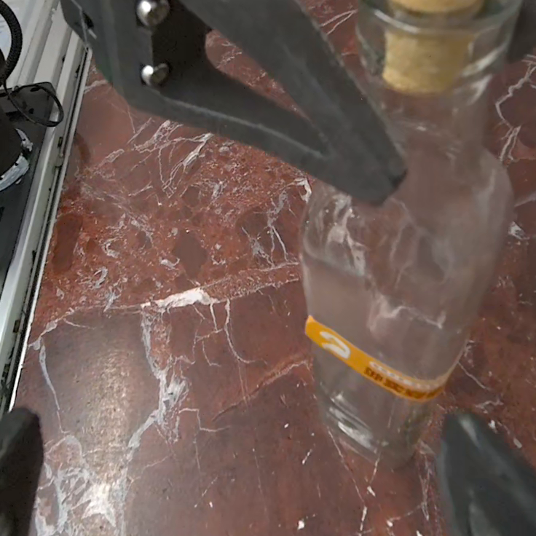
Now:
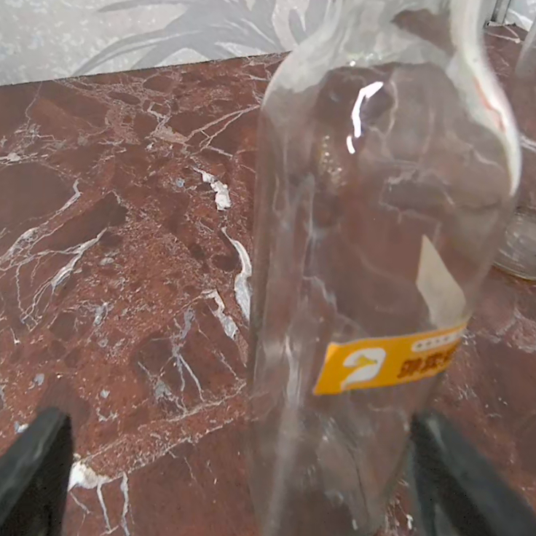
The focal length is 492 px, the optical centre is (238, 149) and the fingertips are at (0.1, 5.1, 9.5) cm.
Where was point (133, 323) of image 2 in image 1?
[240, 199]
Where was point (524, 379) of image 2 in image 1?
out of view
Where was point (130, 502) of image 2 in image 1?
[230, 317]
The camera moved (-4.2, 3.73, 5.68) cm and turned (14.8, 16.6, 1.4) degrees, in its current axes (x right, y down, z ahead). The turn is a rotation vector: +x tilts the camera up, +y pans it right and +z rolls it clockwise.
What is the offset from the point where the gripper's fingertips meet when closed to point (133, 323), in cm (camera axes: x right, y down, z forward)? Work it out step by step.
Same point in image 1: (240, 199)
Lens distortion: small
Corrected for the turn = (240, 199) rotated by (-14.8, -16.6, -1.4) degrees = (91, 342)
Disparity in x = 91 − 133 = -42 px
Pixels from centre = 91 − 238 = -147 px
Depth = (focal length × move right − pixels from centre × move ahead) / disparity = (492 × (-4.2) − (-147) × 5.68) / (-42) = (-2066.4 − (-834.96)) / (-42) = -1231.44 / (-42) = 29.3 cm
Right of the camera ≈ -6.3 cm
Down from the camera ≈ 9.7 cm
From the fingertips = (right, down, depth) − fingertips = (-6.3, 9.7, 29.3) − (0.1, 5.1, 9.5) = (-6.4, 4.6, 19.8) cm
Would closing now pinch that exact spot? no
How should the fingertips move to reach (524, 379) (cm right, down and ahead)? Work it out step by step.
Same point in image 1: out of view, so can't triangulate
Depth by eye ≈ 27.0 cm
Right of the camera ≈ 15.8 cm
Down from the camera ≈ 11.8 cm
From the fingertips = (right, down, depth) − fingertips = (15.8, 11.8, 27.0) − (0.1, 5.1, 9.5) = (15.7, 6.7, 17.5) cm
Would closing now pinch that exact spot? no
